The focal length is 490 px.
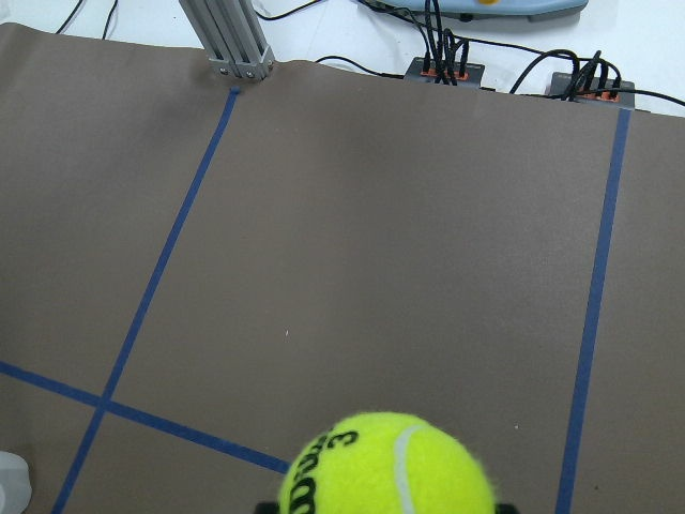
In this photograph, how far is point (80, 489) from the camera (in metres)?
0.427

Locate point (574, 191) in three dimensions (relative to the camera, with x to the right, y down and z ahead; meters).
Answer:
(0.213, -0.059, 0.455)

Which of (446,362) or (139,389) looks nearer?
(446,362)

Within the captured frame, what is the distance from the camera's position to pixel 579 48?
626 mm

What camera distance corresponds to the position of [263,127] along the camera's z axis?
0.535 metres

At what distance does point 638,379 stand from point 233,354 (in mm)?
339

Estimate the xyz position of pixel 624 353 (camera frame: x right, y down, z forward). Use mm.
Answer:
(228, 80, 399)

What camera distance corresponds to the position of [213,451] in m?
0.422

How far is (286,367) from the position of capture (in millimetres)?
438

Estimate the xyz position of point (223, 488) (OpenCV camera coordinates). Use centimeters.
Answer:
(-9.9, 19.4, 41.0)

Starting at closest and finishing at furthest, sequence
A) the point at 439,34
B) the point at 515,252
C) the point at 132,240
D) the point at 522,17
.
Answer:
the point at 515,252, the point at 132,240, the point at 439,34, the point at 522,17

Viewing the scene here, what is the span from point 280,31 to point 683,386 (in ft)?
2.151

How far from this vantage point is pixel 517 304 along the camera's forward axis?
426 millimetres

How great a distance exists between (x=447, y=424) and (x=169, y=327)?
269 millimetres

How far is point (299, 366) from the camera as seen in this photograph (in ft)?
1.433

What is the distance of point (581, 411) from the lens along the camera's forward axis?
389 mm

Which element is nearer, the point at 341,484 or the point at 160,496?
the point at 341,484

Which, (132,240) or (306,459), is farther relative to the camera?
(132,240)

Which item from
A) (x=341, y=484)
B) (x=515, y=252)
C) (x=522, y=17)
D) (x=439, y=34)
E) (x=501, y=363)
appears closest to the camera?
(x=341, y=484)

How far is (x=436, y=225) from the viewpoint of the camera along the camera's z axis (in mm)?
464

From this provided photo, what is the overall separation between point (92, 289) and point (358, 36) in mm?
482

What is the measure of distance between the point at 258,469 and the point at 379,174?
29.3 cm

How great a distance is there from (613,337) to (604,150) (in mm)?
178
